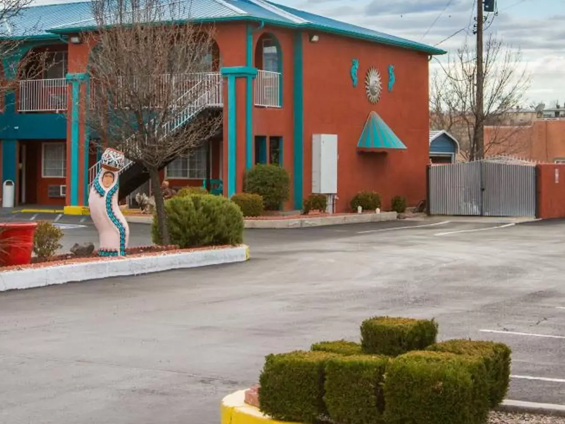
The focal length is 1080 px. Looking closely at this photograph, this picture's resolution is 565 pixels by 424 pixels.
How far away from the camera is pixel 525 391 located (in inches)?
337

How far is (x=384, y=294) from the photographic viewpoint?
15478 millimetres

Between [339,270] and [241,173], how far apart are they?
47.3 feet

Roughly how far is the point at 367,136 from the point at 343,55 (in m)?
2.94

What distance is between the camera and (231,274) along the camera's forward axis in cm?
1821

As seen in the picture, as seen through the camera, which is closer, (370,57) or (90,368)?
(90,368)

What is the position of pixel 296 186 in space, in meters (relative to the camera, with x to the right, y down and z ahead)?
(0.47, -0.84, 35.09)

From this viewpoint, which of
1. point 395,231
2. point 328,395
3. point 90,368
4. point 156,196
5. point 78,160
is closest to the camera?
point 328,395

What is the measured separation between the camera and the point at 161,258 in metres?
18.7

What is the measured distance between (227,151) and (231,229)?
39.7ft

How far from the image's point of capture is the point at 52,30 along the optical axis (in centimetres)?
3549

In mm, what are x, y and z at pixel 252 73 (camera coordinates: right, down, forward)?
(-892, -4183, 32519)

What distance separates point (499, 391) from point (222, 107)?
2644 centimetres

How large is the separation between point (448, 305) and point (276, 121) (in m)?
20.5

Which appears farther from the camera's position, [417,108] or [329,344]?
[417,108]

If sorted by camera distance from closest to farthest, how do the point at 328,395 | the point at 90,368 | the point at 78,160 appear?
the point at 328,395
the point at 90,368
the point at 78,160

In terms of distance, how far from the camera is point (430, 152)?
46353 mm

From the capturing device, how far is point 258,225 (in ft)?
98.9

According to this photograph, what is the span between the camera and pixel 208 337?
11.4m

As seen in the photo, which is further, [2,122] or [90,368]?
[2,122]

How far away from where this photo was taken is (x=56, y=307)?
1395 cm

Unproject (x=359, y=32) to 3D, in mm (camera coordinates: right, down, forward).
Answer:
(2713, -6349, 37956)

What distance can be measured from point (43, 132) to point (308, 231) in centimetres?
1319
